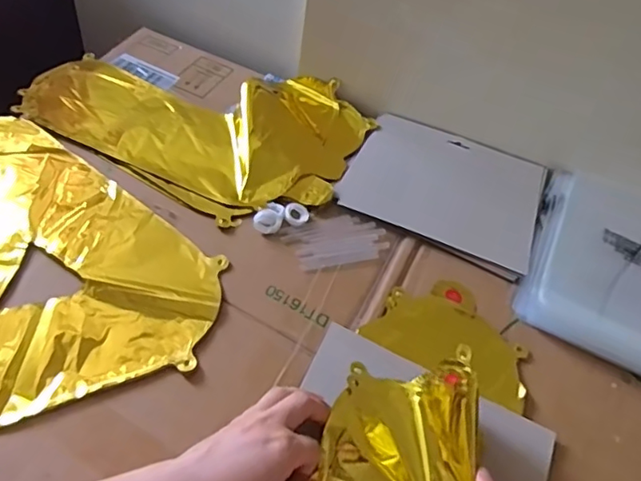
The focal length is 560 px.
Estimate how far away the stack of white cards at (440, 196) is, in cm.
62.1
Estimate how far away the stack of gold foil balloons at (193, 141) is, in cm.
69.0
